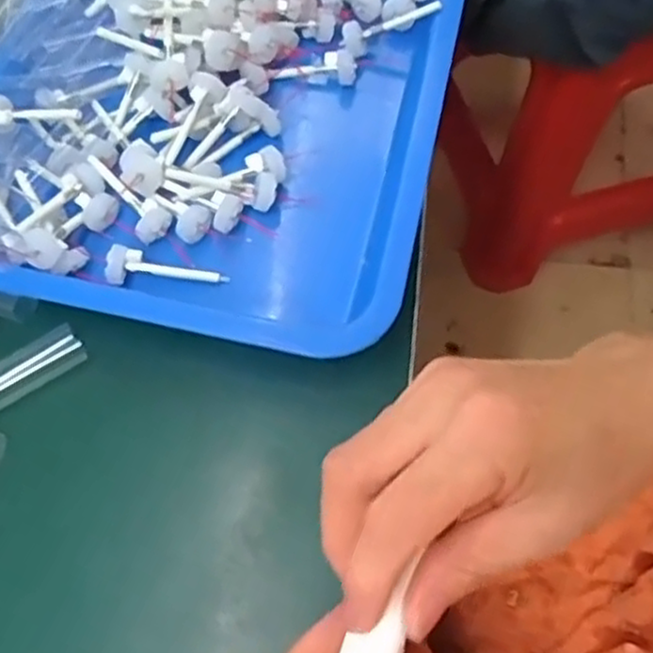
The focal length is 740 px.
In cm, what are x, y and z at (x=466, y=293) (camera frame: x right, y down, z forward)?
(22.0, -5.4, 118.6)

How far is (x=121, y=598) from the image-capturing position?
324 mm

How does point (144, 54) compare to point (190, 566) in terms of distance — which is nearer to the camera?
point (190, 566)

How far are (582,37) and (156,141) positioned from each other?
0.51 meters

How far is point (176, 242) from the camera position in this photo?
383 millimetres

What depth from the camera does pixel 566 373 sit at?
272mm

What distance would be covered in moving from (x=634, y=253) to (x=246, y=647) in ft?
3.46

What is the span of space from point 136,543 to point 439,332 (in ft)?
2.94

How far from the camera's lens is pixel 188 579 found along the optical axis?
328mm

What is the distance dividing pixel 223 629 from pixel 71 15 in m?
0.35

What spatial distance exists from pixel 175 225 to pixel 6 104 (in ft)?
0.37

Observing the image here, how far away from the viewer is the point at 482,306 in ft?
3.89

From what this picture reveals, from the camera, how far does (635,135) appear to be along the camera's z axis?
130.2cm

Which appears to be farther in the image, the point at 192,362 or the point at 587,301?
the point at 587,301

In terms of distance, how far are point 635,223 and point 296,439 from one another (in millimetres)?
948

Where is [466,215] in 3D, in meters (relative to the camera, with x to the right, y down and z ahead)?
(0.215, -0.172, 1.147)

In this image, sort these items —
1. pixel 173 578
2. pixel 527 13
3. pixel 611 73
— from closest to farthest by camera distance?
pixel 173 578
pixel 527 13
pixel 611 73

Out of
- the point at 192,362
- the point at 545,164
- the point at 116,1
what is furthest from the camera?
the point at 545,164

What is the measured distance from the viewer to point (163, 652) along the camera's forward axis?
316 mm

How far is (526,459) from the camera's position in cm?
23.3

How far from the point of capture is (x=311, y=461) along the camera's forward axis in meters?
0.35

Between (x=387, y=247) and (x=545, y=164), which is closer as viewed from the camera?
(x=387, y=247)

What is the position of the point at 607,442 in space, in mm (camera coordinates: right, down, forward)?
(88, 36, 240)
